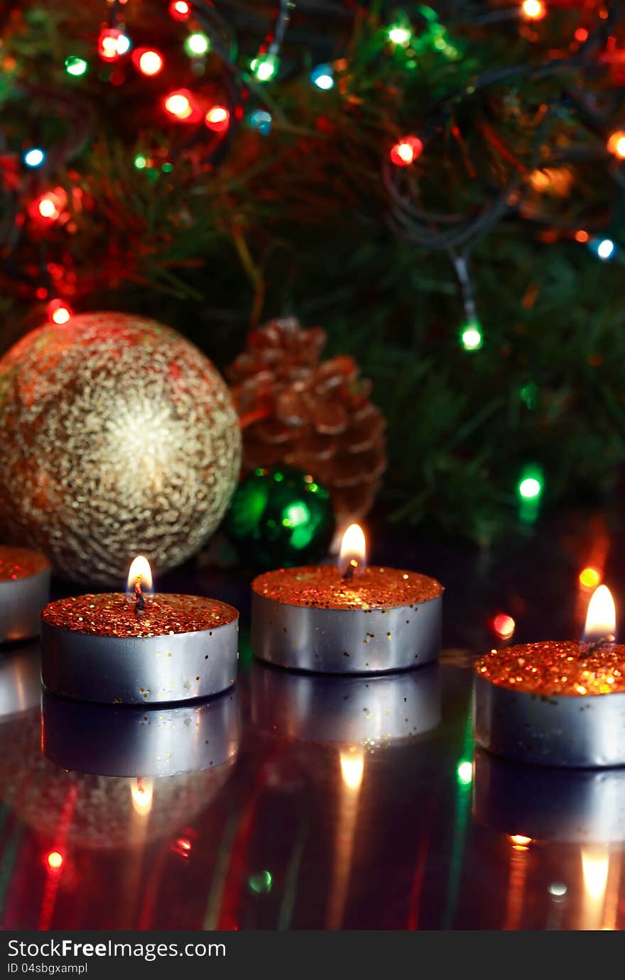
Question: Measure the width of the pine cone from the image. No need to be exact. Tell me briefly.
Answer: 38 mm

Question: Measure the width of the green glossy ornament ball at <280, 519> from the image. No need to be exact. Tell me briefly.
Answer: 25 mm

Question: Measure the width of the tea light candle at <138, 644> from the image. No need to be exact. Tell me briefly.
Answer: 37 mm

